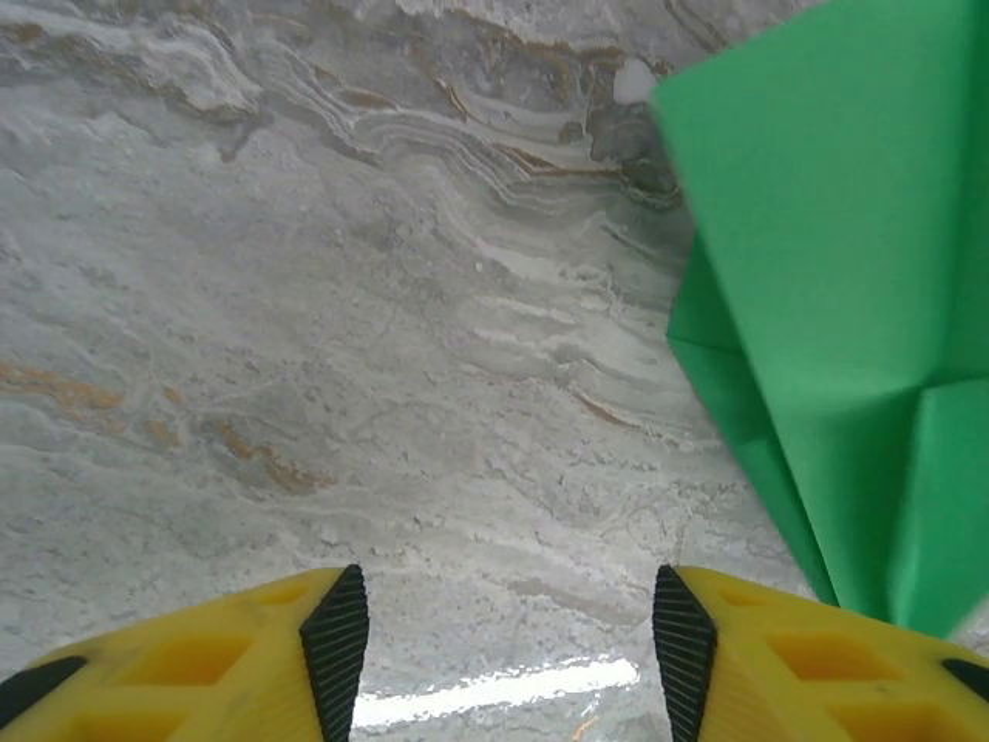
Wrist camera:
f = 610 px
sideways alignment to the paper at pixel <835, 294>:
Right: 8.6 cm
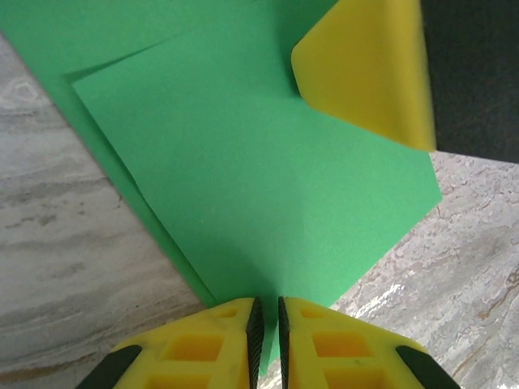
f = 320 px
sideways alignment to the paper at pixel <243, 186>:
Left: 0.7 cm
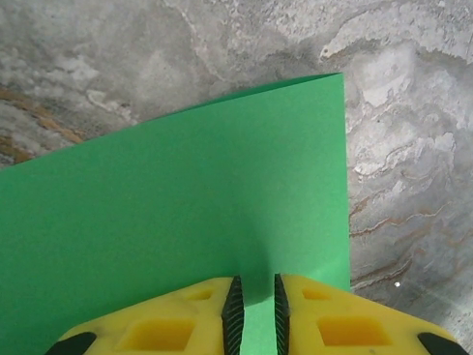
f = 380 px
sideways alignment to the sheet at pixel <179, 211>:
Left: 1.6 cm
